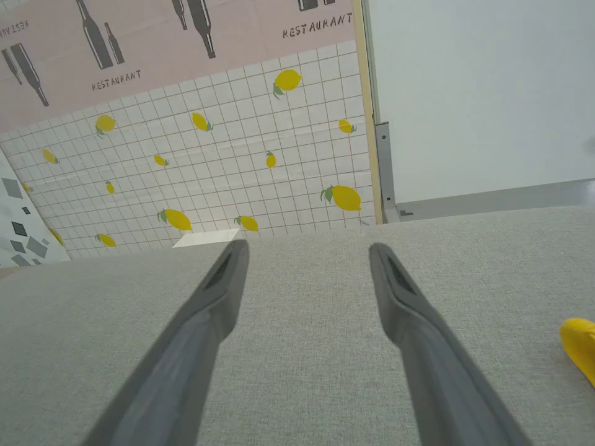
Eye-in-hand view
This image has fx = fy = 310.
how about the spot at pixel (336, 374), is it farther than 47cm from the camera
No
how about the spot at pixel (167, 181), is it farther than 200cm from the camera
No
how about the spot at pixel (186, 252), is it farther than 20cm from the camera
Yes
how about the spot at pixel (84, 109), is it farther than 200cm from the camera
No
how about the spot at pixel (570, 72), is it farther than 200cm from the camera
No
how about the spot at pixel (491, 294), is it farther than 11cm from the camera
Yes
